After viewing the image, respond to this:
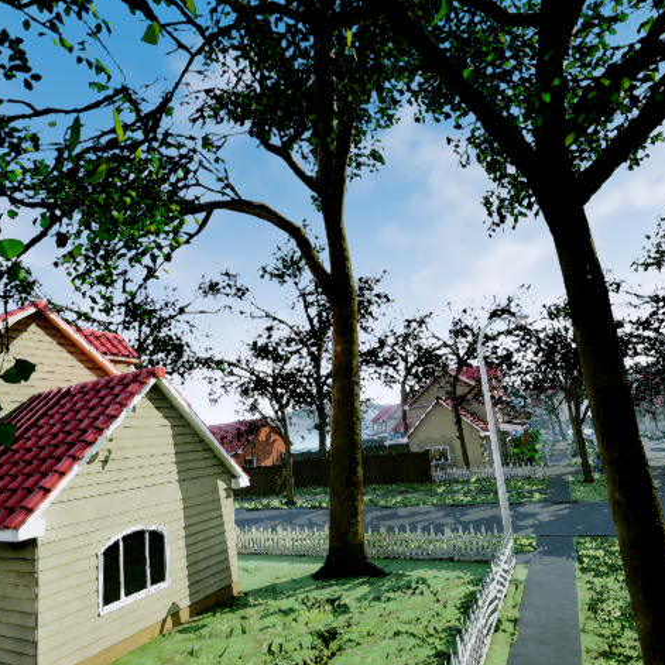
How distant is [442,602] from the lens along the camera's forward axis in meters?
11.1

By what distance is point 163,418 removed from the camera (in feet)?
39.5

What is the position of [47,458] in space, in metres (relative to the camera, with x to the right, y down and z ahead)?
(-6.48, 2.89, 9.95)

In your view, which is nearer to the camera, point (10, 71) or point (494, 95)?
point (10, 71)

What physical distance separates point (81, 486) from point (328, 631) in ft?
20.6

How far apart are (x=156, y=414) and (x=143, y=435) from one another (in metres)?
0.70

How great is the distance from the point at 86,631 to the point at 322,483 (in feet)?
98.6

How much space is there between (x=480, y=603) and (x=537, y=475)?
82.5 feet

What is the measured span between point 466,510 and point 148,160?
2144 centimetres

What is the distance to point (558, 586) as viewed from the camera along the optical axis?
1163cm

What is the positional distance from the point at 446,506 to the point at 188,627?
17.8m

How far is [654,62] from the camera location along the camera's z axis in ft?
16.4

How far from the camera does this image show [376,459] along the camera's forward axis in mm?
36155

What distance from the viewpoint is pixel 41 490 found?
873 centimetres

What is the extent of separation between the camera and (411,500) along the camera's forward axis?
27.6 metres

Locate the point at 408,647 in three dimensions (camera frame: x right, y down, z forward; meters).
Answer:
(1.56, 6.49, 8.85)

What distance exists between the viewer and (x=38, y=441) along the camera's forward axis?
10933mm

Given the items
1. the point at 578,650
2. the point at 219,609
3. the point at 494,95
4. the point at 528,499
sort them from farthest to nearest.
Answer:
the point at 528,499 → the point at 494,95 → the point at 219,609 → the point at 578,650

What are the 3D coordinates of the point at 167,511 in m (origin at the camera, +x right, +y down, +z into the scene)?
(-4.34, 4.74, 11.45)

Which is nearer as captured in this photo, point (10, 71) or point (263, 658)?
point (10, 71)

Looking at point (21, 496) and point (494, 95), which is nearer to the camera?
point (21, 496)

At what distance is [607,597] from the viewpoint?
35.1 ft

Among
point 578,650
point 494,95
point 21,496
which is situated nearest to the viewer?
point 578,650
